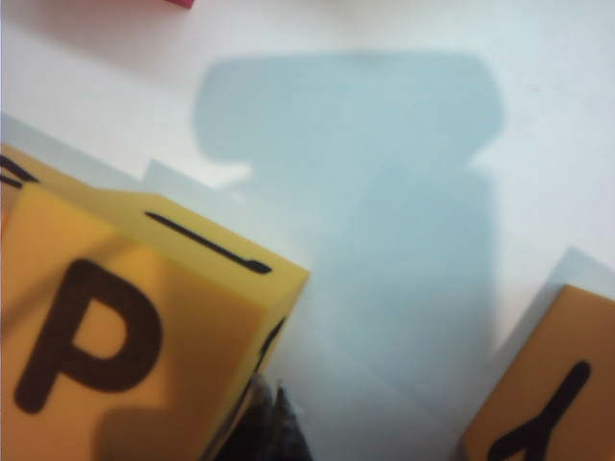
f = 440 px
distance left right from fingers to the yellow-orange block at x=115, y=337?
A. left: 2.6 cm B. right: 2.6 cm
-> A. left: 2.6 cm
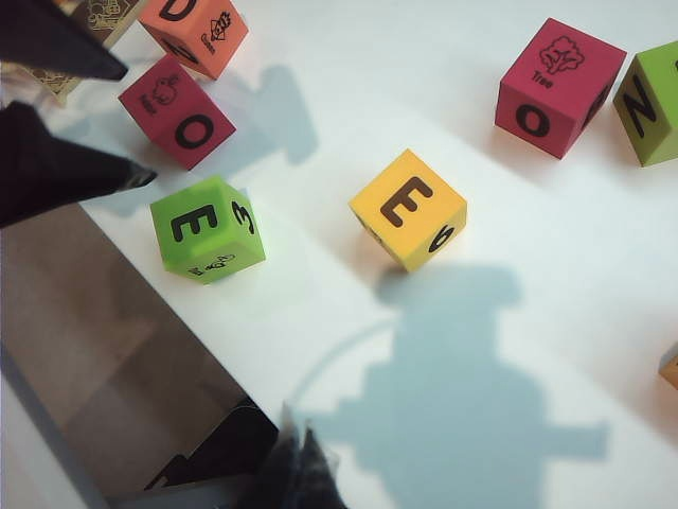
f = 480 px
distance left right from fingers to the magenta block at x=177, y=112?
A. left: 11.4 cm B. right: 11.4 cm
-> A. left: 11.4 cm
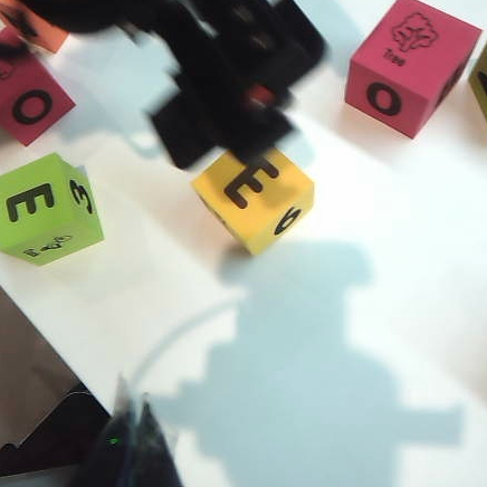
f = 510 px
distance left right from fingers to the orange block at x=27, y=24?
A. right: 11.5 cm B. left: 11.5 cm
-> B. left: 11.5 cm
